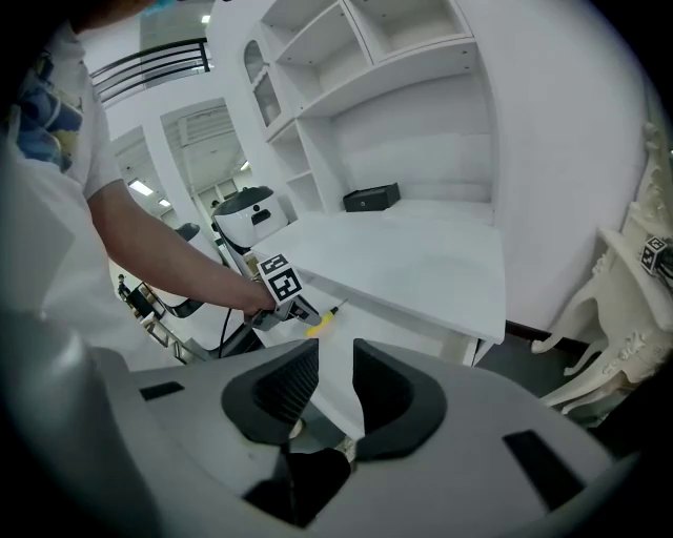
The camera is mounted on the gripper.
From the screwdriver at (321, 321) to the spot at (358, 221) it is 42.5 centimetres.
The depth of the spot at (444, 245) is 36.0 centimetres.
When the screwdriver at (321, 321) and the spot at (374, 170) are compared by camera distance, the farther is the spot at (374, 170).
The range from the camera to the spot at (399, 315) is 38.9 centimetres.
